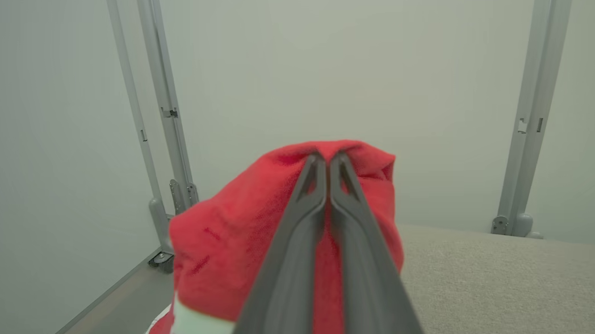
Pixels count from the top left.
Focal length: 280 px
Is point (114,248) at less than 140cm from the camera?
yes

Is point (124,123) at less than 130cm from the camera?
yes

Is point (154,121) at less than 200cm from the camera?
yes

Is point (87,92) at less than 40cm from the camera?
no

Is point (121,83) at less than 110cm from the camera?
yes

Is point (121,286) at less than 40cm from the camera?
no

